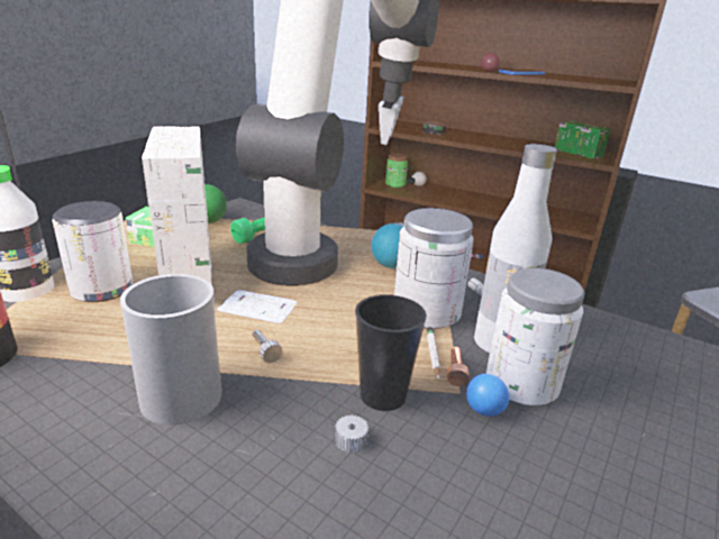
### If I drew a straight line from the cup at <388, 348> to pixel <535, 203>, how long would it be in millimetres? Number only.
215

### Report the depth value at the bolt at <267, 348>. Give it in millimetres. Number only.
541

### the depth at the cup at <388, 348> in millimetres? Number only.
452

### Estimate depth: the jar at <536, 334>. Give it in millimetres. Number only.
471

